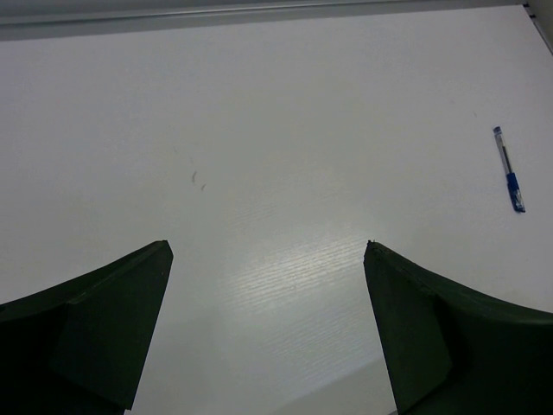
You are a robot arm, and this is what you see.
**Could you estimate how far point (448, 144) is from the camera? Tell me briefly.**
Around 0.525 m.

**I'd like the distance from the camera to point (241, 242). Tell me briefly.**
About 0.395 m from the camera.

**Is point (140, 216) more distant from the camera than 0.86 m?**
no

**Which sits further from the lens, point (17, 29) or point (485, 263)? Answer in a sentence.**
Point (485, 263) is further.

**Depth estimate for point (342, 248), please. Answer in a sentence.**
I'd say 0.426 m.

**How far is point (259, 199) from me, looking through this camera? Tell me briefly.**
0.417 m or so.

